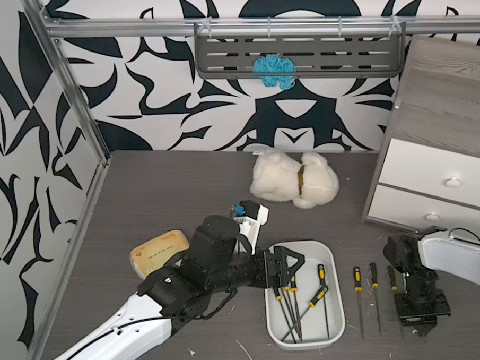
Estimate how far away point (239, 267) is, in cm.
64.5
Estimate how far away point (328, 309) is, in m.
0.916
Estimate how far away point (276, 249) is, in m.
0.676
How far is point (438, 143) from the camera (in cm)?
80.9
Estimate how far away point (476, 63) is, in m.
0.913
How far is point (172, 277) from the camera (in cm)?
56.9
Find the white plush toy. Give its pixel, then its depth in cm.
(309, 182), 105.0 cm
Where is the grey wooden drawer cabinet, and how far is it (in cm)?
(472, 136), 82.3 cm
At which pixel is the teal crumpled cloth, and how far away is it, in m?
(273, 69), 0.925 m
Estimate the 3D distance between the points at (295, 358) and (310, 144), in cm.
65.2
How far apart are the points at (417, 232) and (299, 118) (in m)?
0.557
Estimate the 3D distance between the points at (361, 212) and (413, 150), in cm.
26.7
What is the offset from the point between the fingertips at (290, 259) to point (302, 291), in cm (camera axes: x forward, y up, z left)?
18.7, -10.4, -3.3
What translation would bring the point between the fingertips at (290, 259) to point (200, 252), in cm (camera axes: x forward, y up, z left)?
-18.0, 4.0, 13.4
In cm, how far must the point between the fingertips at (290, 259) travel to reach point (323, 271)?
23.3
